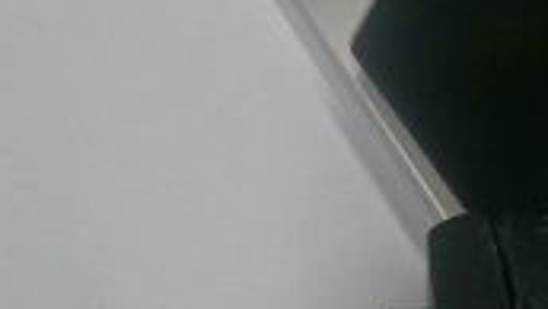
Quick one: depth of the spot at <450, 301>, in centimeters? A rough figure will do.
It's 7 cm away.
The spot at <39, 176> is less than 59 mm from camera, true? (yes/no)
No.
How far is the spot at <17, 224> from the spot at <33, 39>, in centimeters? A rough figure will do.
Looks like 4 cm.
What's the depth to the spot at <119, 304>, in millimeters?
The camera is 127 mm from the spot at <119, 304>.
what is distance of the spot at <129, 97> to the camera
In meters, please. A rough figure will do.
About 0.15 m.
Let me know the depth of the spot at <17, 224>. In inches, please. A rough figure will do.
It's 5 in away.
